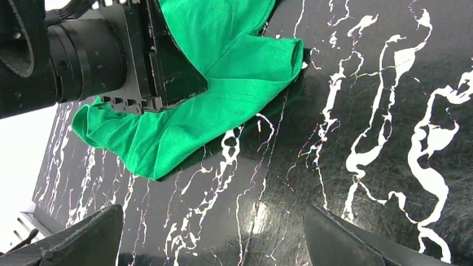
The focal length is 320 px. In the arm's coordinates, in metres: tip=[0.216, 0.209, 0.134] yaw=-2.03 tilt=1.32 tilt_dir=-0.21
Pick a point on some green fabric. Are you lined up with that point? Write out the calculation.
Green fabric: at (216, 13)
Going straight down, the gripper lands at: (328, 238)
Offset right in the image ≈ -0.079 m
Offset up in the image ≈ 0.245 m
Image right, in the arm's axes = (cos(yaw), sin(yaw)) = (cos(-2.03), sin(-2.03)) = (-0.443, -0.896)
Image up, in the arm's axes = (-sin(yaw), cos(yaw)) = (0.896, -0.443)
Move = offset right × image right + offset up × image up = -0.079 × (-0.443, -0.896) + 0.245 × (0.896, -0.443) = (0.255, -0.038) m
New position = tip + move = (0.216, 0.209) + (0.255, -0.038) = (0.471, 0.171) m
Length of the move = √(0.255² + (-0.038)²) = 0.258 m
Lined up (within 0.02 m)? 0.258 ≥ 0.02, so no
